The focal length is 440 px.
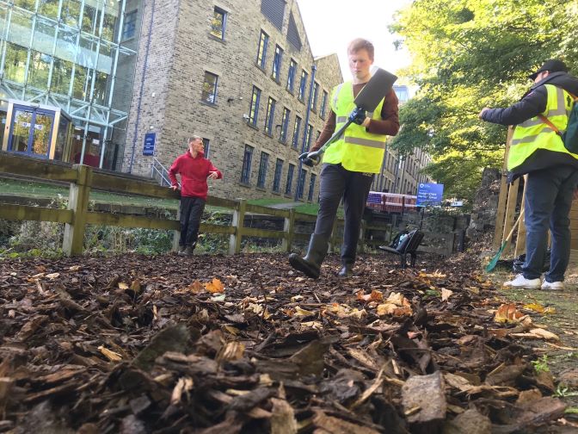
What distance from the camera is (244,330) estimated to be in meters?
1.84

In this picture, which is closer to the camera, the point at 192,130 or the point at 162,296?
the point at 162,296

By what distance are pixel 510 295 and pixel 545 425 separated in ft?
7.95

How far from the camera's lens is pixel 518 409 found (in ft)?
3.72

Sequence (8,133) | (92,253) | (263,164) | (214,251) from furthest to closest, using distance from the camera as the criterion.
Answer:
(263,164) → (8,133) → (214,251) → (92,253)

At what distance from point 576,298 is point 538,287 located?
1.29ft

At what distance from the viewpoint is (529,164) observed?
367 cm

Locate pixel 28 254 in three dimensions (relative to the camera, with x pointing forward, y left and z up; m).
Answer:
(4.99, 2.98, -0.43)

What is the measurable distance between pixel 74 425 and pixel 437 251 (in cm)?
1284

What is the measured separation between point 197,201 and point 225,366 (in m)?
5.93

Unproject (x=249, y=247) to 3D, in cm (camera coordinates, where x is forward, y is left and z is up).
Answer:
(970, 87, -68)

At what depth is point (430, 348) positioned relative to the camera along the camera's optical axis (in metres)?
1.54

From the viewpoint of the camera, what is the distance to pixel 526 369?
142 cm

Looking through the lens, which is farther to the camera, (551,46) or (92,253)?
(551,46)

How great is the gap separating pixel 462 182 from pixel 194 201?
1589 cm

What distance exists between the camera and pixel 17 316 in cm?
183

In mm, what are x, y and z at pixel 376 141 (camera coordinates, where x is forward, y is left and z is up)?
(3979, -796, 686)

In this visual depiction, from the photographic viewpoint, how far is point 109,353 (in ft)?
4.54

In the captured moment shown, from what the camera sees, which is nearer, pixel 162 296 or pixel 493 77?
pixel 162 296

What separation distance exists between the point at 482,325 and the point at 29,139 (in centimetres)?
2145

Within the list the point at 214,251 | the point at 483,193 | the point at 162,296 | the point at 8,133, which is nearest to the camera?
the point at 162,296

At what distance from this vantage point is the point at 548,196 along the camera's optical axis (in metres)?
3.62

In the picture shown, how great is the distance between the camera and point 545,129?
367 centimetres
